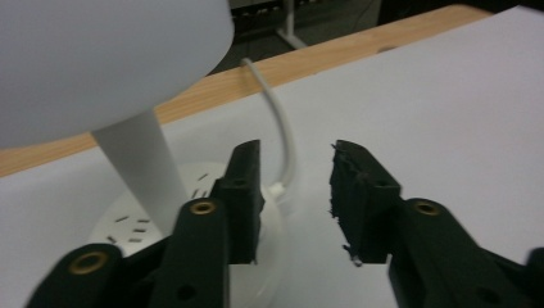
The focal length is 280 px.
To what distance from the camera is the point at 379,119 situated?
0.893 feet

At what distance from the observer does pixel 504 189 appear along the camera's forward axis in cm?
21.3

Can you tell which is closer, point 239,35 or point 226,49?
point 226,49

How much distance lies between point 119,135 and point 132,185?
0.028 meters

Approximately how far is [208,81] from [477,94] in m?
0.310

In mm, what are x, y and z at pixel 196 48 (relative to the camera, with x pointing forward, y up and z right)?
(72, 27, -19)

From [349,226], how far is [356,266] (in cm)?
10.3

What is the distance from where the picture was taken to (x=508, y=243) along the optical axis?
7.24 inches

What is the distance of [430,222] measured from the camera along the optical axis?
65mm

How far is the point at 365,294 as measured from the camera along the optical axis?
16.5 cm

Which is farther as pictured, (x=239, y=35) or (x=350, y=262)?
(x=239, y=35)

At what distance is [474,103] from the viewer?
285 millimetres

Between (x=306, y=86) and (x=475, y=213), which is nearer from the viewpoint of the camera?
(x=475, y=213)

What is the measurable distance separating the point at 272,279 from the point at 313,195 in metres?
0.080

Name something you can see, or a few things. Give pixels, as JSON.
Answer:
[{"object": "white rubbery cable", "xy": [288, 136]}]

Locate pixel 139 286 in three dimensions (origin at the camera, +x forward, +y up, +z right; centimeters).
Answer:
(6.3, -3.0, -3.0)

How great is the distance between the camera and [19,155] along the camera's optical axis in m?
0.264

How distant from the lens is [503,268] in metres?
0.060
